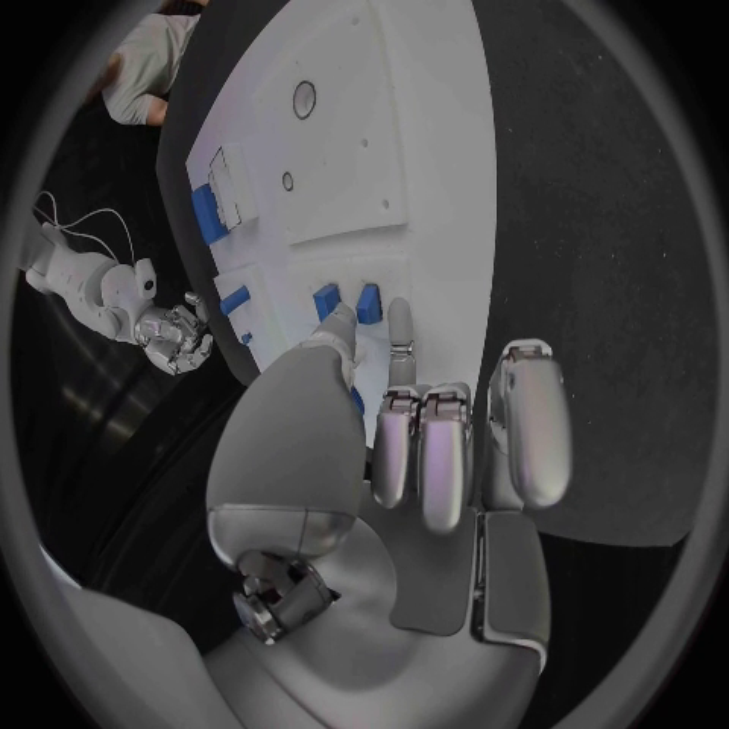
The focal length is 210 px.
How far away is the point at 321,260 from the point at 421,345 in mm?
97

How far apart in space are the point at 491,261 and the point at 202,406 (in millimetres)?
951

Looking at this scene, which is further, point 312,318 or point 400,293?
point 312,318

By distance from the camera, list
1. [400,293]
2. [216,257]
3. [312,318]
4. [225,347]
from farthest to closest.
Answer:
[225,347] → [216,257] → [312,318] → [400,293]

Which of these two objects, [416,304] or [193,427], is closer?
[416,304]

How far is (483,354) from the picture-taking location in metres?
0.13

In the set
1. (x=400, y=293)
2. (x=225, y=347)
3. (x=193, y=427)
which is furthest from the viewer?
(x=193, y=427)

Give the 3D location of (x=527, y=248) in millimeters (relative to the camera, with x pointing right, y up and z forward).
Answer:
(88, 52, 83)

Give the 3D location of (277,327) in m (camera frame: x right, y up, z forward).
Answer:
(-0.117, 0.040, 0.245)

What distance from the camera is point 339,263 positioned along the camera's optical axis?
0.14 meters

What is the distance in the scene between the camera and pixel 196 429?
0.62 meters

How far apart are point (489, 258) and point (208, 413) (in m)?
0.94

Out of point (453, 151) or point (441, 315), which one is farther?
point (441, 315)

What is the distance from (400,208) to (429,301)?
0.173 feet

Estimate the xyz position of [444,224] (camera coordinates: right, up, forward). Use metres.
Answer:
(0.044, 0.065, 0.100)

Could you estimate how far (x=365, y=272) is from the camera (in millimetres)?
136

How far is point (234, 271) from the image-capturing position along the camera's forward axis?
22.9 cm

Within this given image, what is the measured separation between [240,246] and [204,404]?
728mm

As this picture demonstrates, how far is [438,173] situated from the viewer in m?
0.09

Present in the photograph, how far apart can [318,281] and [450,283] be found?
105mm

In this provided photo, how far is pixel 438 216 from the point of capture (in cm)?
10.0

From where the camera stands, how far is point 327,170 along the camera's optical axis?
0.352 ft

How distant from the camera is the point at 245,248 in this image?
207 millimetres
